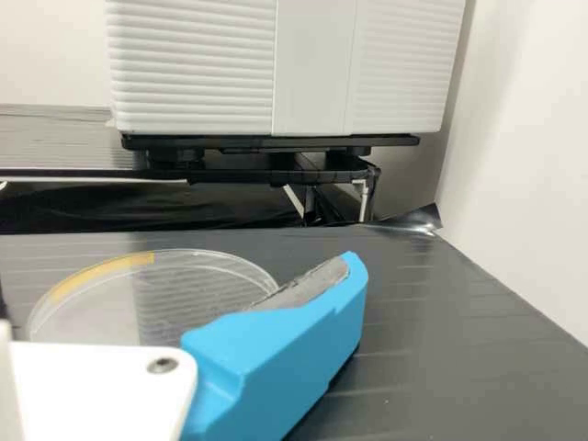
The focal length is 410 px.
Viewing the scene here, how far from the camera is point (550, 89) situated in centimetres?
33.6

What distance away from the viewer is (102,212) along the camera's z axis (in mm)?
808

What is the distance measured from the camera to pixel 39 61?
38.82 inches

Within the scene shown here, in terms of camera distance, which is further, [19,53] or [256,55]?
[19,53]

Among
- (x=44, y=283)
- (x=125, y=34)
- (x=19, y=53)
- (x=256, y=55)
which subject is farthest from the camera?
(x=19, y=53)

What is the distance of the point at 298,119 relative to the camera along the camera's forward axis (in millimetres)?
378

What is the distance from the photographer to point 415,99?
42.1 cm

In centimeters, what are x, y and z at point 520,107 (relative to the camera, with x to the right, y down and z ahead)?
(19.9, -9.9, 36.7)

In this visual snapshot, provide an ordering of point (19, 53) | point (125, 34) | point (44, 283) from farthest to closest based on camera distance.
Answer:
1. point (19, 53)
2. point (125, 34)
3. point (44, 283)

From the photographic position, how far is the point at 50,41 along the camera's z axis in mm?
976

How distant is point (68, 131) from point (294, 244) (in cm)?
52.3

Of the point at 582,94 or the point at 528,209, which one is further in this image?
the point at 528,209

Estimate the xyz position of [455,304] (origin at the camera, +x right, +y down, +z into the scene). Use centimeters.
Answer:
(7.1, 3.7, 18.3)

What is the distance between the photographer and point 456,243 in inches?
18.47

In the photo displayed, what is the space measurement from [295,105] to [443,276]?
0.728 feet

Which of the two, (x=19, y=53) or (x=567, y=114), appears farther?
(x=19, y=53)

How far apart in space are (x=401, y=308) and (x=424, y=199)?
1.211 ft

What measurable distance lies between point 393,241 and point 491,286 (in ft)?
0.21

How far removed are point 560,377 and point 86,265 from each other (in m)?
0.21

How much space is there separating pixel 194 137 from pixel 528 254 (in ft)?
1.03

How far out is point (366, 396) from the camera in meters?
0.13

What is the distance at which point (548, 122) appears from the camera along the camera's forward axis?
0.34 m

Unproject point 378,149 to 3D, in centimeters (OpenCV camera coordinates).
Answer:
(12.7, -10.7, 62.5)
